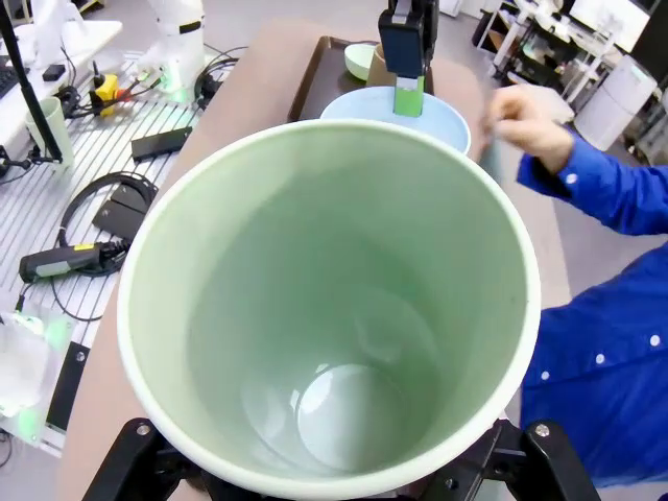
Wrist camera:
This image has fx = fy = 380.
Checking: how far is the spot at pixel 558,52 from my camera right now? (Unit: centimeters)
227.7 centimeters
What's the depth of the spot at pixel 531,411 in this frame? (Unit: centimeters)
50.8 centimeters
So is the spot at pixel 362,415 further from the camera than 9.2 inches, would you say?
nope
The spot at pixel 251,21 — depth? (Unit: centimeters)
246.6 centimeters
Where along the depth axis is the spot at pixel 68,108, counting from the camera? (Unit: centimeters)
70.0 centimeters
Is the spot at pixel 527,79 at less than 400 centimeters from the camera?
yep
